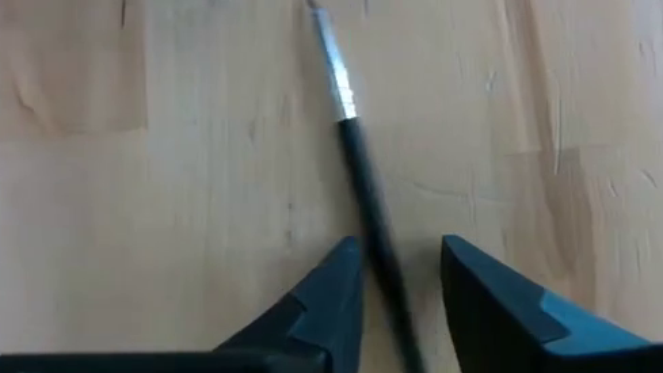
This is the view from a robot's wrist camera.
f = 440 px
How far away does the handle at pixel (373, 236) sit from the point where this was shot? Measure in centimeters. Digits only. 10.2
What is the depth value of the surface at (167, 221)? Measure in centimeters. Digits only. 10.7
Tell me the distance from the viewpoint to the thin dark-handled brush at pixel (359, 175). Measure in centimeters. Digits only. 10.3
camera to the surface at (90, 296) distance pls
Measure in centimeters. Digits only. 10.7
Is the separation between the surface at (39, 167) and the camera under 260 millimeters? yes
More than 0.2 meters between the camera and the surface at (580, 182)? no
